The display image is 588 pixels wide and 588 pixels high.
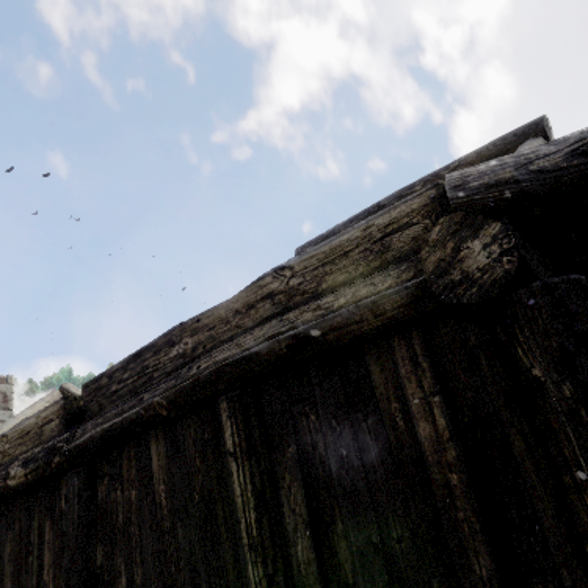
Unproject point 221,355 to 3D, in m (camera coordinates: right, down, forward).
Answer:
(-0.57, 0.50, 4.11)

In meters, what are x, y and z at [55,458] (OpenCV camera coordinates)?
(-2.48, 1.74, 5.43)

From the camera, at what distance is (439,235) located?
296cm

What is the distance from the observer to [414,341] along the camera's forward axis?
3.03 meters

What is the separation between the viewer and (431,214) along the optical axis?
10.3ft

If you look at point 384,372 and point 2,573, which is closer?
point 384,372

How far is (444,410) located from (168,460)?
8.61 ft

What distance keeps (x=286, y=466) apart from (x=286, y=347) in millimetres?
855

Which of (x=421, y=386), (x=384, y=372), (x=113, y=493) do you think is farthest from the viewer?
(x=113, y=493)

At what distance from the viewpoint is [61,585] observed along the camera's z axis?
4.95 meters

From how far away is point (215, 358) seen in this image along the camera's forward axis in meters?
4.14

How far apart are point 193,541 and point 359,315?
232 cm

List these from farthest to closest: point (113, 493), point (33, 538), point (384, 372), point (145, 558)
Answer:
point (33, 538) > point (113, 493) > point (145, 558) > point (384, 372)

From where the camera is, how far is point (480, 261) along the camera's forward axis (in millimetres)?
2743

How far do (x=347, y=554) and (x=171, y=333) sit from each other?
254cm

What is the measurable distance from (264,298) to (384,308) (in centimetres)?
120

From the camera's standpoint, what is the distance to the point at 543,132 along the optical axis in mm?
7203

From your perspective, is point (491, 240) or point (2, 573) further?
point (2, 573)

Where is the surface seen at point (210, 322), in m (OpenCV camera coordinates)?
(-0.69, 0.25, 4.38)

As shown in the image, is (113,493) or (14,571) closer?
(113,493)

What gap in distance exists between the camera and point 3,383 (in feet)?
72.1

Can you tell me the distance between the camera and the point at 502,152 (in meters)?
7.59

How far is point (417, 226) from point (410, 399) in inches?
43.2
